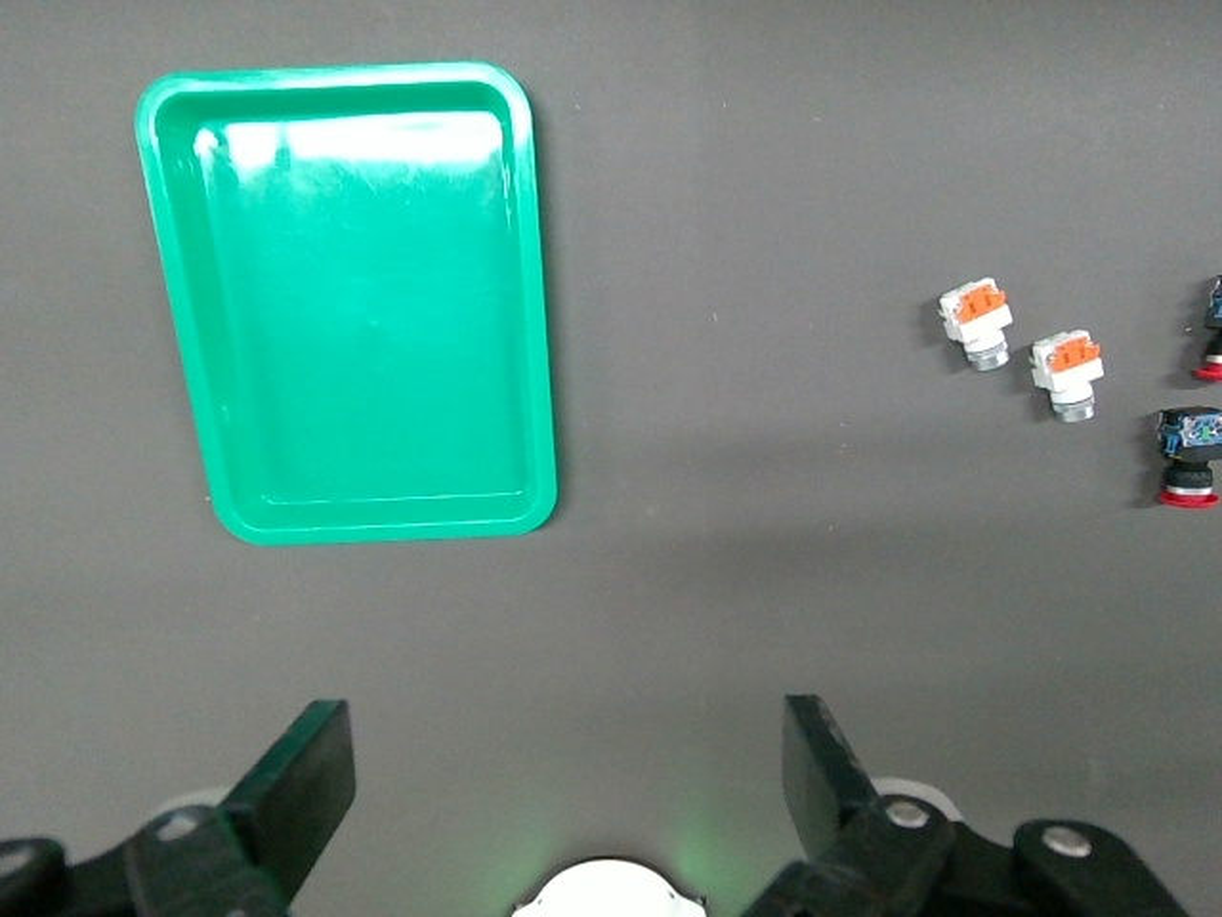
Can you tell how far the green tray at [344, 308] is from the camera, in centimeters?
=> 54.6 cm
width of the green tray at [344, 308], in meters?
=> 0.265 m
